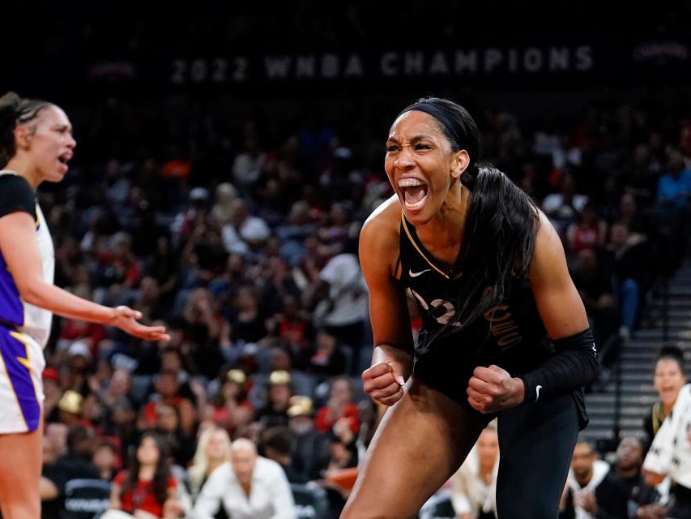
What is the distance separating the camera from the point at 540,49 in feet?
105

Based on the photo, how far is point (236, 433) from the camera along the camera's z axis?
19889mm

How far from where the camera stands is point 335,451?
18.4 m

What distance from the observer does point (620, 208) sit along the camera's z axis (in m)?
24.3

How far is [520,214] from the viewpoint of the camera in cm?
736

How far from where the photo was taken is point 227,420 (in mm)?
20748

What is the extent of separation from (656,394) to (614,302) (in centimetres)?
110

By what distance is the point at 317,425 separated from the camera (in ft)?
67.3

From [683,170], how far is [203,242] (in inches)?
226

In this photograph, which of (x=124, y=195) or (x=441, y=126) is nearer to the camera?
(x=441, y=126)

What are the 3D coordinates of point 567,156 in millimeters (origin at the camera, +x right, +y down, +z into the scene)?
(2674, -1235, 28036)

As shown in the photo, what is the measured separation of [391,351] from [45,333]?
1.60 meters

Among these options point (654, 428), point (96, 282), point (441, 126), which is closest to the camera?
point (441, 126)

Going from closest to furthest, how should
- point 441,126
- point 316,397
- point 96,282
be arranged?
1. point 441,126
2. point 316,397
3. point 96,282

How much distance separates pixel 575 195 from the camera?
2554 centimetres

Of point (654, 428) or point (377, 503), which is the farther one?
point (654, 428)

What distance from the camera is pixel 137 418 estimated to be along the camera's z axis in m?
21.6

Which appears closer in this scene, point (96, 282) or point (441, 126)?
point (441, 126)

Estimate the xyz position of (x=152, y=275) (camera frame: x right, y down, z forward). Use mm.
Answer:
(-2219, 182, 26777)

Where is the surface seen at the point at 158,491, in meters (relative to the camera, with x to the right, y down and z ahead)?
(-1.39, 1.71, 17.23)

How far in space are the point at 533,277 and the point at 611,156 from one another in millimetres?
20204

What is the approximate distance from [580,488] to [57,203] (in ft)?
52.4

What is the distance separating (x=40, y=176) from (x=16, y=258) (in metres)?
0.71
